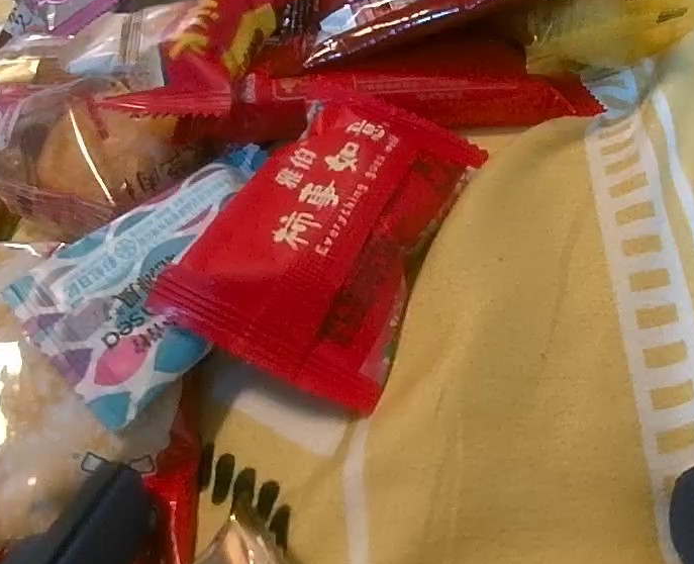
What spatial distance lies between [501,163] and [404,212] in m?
0.033

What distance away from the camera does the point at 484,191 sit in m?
0.141

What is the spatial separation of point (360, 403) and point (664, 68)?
13.8 cm

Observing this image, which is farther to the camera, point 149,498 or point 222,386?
point 222,386

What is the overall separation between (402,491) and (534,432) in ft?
0.082

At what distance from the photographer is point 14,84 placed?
205 millimetres

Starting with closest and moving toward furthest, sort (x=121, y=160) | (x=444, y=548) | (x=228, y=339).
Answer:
1. (x=444, y=548)
2. (x=228, y=339)
3. (x=121, y=160)

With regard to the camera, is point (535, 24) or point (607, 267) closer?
point (607, 267)

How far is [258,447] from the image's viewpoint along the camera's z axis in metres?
0.115

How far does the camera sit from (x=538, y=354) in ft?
0.364

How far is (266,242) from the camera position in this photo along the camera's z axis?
0.120m

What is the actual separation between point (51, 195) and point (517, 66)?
0.131 metres

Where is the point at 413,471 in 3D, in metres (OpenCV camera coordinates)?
(0.011, 0.031, 0.099)

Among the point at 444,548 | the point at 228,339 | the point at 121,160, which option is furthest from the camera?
the point at 121,160

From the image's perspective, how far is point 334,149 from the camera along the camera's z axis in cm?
13.4

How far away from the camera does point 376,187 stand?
0.129 metres

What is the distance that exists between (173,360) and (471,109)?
0.322 feet

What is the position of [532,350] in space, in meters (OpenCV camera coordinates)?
(0.035, 0.013, 0.112)

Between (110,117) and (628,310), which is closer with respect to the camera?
(628,310)

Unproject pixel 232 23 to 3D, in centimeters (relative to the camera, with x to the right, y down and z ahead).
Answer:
(-3.3, -7.2, 16.1)

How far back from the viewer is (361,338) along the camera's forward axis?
11.8 cm

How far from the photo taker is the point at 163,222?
0.128 metres

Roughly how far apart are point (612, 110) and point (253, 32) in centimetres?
10.2
